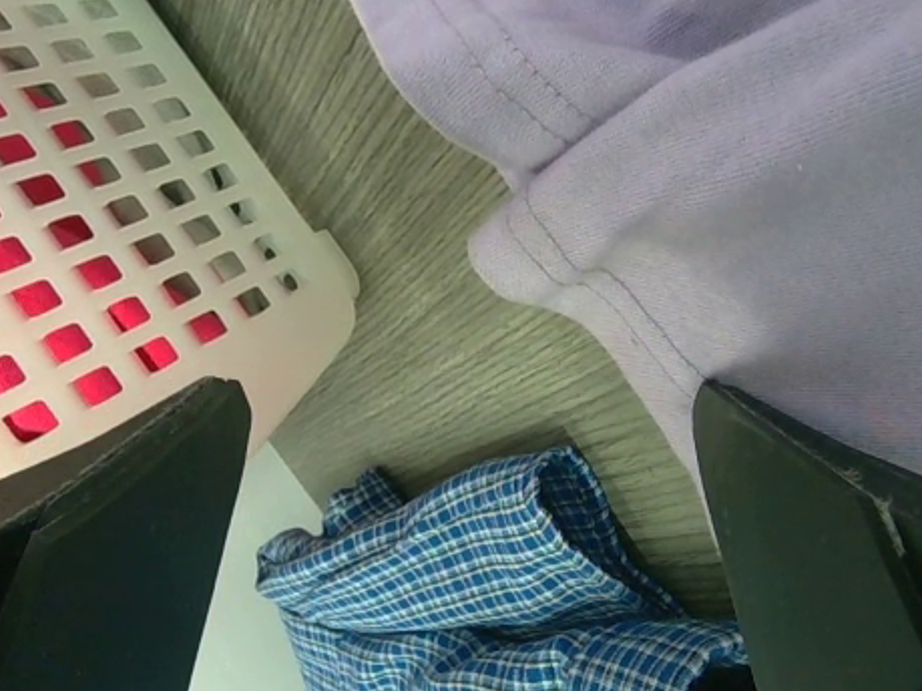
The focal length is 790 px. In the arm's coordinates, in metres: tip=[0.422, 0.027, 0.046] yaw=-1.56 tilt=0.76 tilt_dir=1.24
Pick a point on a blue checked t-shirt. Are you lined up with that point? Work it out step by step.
Blue checked t-shirt: pixel (509, 619)
Going straight down, the gripper lands at: (579, 315)
Gap right in the image ~ -0.001 m
Gap up in the image ~ -0.097 m
Image right, in the arm's axes = (cos(yaw), sin(yaw)) = (cos(-1.56), sin(-1.56)) = (0.011, -1.000)
Image up, in the arm's axes = (-sin(yaw), cos(yaw)) = (1.000, 0.011)
Move = gap right * image right + gap up * image up = -0.001 * (0.011, -1.000) + (-0.097) * (1.000, 0.011) = (-0.097, 0.000) m
Target = tip + move = (0.422, 0.027) + (-0.097, 0.000) = (0.325, 0.027) m
Distance to move = sqrt((-0.097)**2 + 0.000**2) = 0.097 m
Lined up (within 0.02 m)? 0.097 >= 0.02, so no
